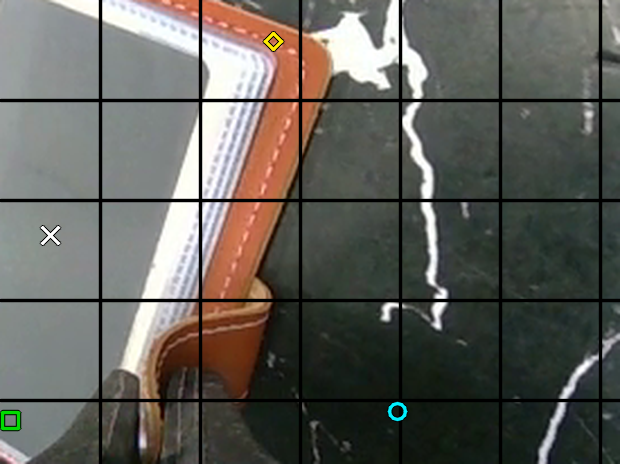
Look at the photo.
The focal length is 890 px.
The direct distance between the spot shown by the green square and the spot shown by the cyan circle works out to eight centimetres.
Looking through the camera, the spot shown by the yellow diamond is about fifteen centimetres away.
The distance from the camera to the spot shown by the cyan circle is fifteen centimetres.
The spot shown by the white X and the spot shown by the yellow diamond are five centimetres apart.
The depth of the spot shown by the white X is sixteen centimetres.
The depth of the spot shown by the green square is seventeen centimetres.
